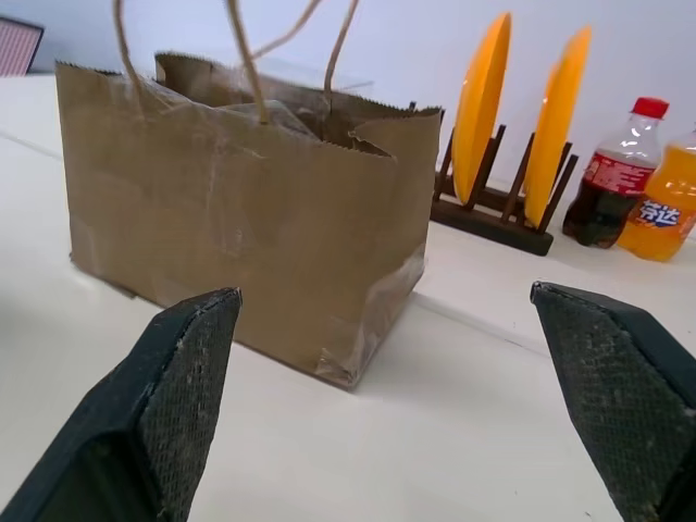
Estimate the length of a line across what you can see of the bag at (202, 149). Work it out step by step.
Real span: about 21.8 cm
Opposite edges: (56, 82), (423, 252)
Apparent span = sqrt((423 - 56)^2 + (252 - 82)^2) = 404 px
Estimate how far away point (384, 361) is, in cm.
24.5
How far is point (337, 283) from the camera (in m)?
0.20
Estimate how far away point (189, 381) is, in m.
0.07
